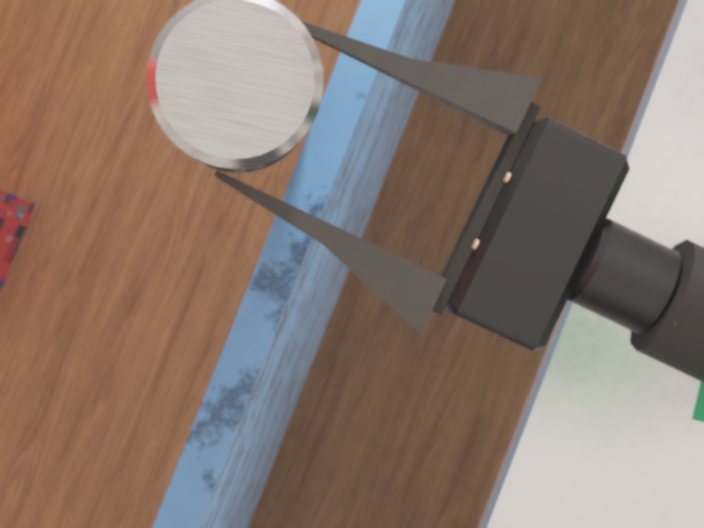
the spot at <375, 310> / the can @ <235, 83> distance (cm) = 107
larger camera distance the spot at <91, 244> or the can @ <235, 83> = spot at <91, 244>
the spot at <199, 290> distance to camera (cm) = 160
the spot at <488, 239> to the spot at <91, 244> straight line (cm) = 108
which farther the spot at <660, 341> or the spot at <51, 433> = spot at <51, 433>
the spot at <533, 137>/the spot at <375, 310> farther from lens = spot at <375, 310>
